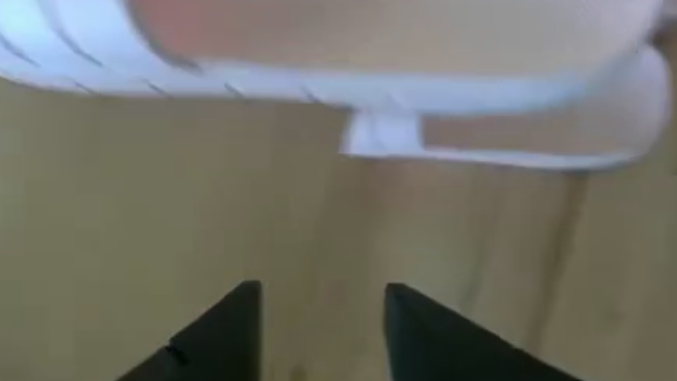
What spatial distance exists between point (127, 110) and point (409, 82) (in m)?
0.230

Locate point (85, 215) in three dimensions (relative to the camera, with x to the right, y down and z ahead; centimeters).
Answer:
(-16.1, 1.6, 30.5)

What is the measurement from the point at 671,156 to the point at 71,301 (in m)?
0.372

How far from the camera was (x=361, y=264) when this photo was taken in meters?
0.306

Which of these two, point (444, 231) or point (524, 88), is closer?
point (524, 88)

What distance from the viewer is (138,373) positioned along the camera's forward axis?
63 mm

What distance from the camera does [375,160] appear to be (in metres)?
0.315

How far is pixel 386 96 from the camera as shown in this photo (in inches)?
5.97

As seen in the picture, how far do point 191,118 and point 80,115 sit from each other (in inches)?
2.92

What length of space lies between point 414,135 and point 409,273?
0.082m

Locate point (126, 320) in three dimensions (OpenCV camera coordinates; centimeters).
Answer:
(-13.1, 8.0, 29.7)

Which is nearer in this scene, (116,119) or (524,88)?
(524,88)

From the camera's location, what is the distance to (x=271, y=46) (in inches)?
5.78

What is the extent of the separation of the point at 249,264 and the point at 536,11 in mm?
212

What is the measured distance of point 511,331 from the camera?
0.303m

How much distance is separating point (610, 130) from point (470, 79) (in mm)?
184

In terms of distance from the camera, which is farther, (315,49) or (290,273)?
(290,273)

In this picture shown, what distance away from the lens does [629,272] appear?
1.017 ft

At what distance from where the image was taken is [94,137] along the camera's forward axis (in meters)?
0.312

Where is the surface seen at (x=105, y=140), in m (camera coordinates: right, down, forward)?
(-0.150, -0.032, 0.312)

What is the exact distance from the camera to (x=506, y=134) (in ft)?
0.954
